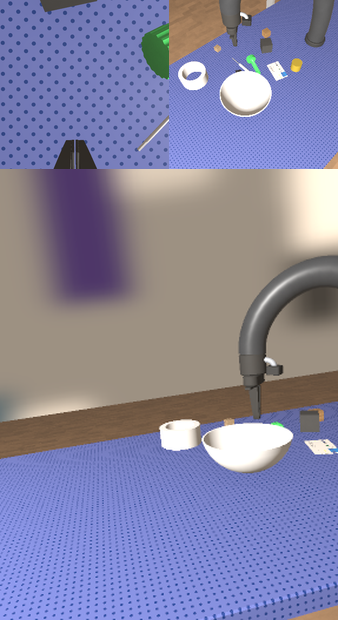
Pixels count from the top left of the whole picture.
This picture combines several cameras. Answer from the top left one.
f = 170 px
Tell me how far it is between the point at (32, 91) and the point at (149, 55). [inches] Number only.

4.0

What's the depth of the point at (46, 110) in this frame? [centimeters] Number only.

14.4

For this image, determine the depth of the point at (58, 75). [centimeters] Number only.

14.4

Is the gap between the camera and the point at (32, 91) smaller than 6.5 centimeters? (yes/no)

No.

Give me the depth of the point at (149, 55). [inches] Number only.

5.4

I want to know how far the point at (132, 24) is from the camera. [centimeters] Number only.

14.6

